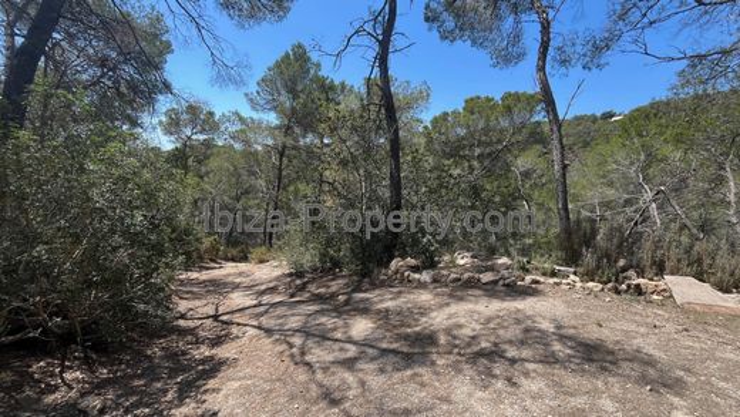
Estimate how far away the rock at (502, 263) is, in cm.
496.1
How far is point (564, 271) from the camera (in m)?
4.758
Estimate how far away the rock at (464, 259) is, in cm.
560.5
